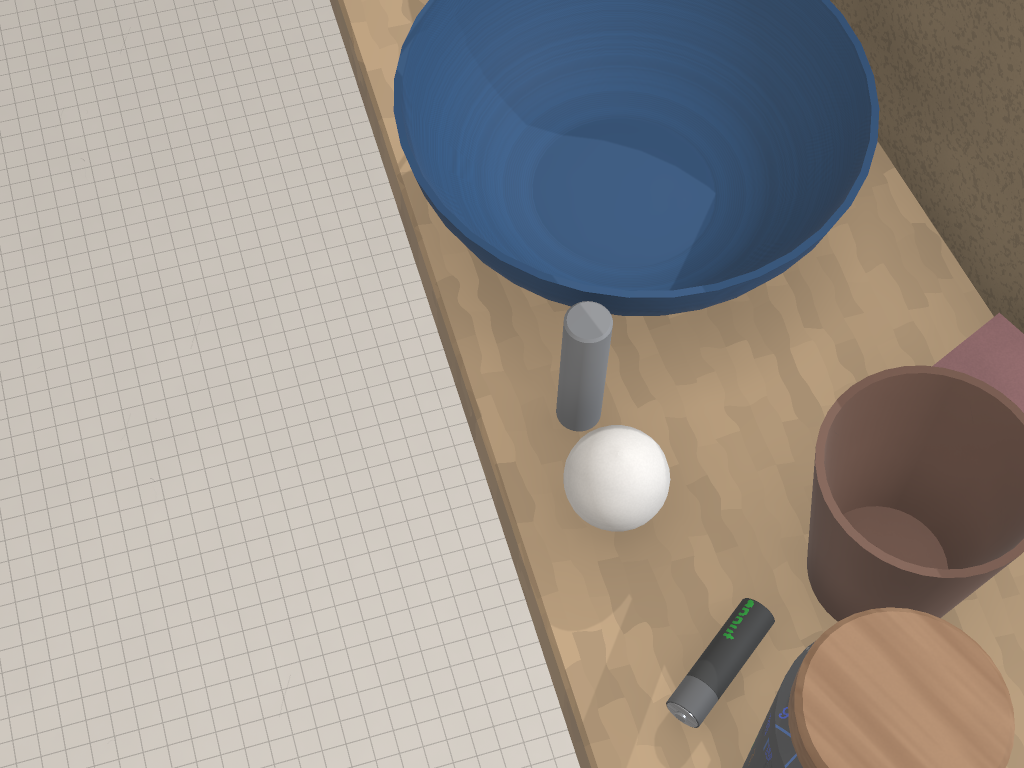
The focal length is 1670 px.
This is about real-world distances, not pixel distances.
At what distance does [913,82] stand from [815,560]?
21.2cm

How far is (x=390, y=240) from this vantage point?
155.1cm

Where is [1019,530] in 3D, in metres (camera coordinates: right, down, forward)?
(0.170, 0.049, 0.560)

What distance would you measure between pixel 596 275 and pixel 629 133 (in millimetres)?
77

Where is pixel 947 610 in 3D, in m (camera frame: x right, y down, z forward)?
(0.154, 0.080, 0.588)

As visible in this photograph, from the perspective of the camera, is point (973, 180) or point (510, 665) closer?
point (973, 180)

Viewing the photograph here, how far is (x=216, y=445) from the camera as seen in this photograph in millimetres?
1442

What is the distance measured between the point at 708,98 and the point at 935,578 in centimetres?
26.9

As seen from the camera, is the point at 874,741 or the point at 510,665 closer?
the point at 874,741

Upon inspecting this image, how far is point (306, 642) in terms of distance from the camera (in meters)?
1.354

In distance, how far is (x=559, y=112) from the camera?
725 millimetres

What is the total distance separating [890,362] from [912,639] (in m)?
0.211

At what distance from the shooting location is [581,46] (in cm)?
72.6

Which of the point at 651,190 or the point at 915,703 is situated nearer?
the point at 915,703

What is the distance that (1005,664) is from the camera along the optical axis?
0.610 metres

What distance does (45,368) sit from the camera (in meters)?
1.477

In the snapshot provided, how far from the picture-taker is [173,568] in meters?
1.384
